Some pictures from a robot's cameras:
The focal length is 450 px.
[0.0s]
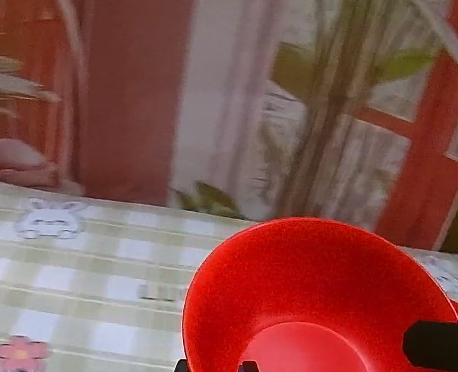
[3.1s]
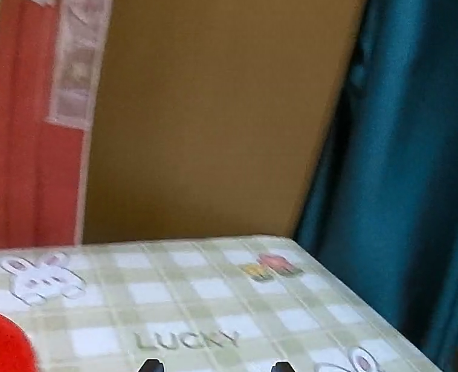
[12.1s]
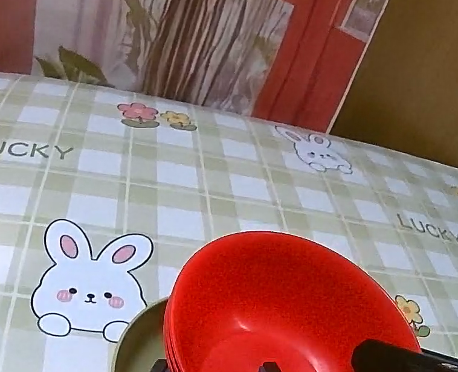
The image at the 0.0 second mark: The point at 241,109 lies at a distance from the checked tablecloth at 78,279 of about 25.4 cm.
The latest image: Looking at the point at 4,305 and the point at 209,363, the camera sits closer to the point at 209,363.
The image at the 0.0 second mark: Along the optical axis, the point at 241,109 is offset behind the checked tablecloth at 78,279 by 13.2 cm.
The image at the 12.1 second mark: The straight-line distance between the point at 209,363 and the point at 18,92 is 35.1 cm.
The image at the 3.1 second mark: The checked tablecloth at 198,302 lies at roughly 41.2 cm from the camera.
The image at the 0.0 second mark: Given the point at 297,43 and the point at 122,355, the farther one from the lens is the point at 297,43.
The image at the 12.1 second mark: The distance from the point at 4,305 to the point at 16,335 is 2.1 cm.
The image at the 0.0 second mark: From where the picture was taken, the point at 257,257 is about 21.3 cm away.
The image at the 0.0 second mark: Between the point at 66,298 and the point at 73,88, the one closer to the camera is the point at 66,298.
